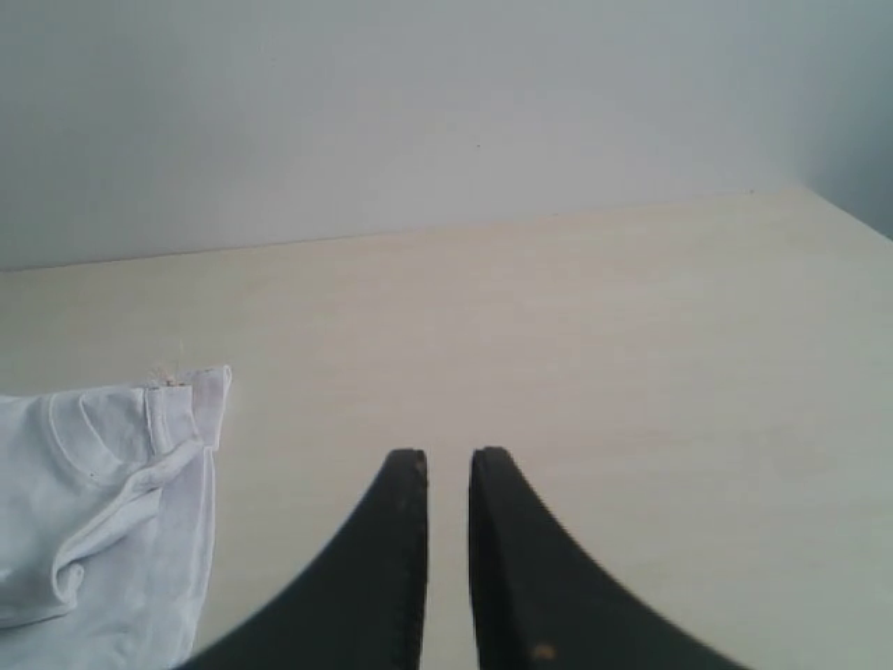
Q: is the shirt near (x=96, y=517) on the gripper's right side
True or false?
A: False
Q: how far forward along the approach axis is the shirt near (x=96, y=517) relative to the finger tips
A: Approximately 17.2 centimeters
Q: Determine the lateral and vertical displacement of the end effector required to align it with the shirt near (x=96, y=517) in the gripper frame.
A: Left: 16.2 centimeters and down: 13.1 centimeters
